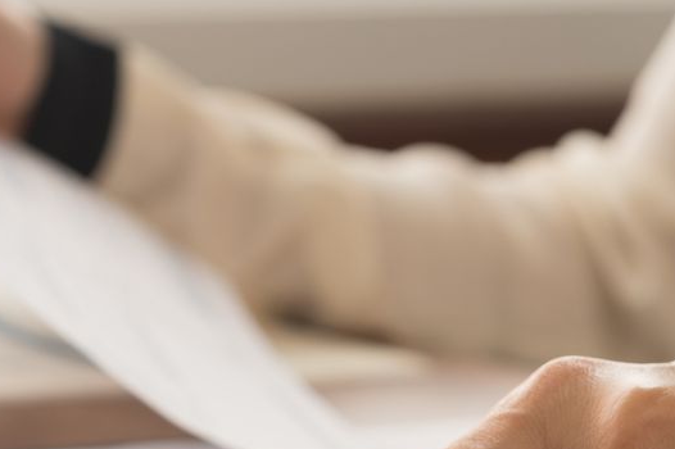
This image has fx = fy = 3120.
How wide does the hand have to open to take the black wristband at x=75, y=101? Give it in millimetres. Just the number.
29
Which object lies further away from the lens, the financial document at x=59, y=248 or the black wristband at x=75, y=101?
black wristband
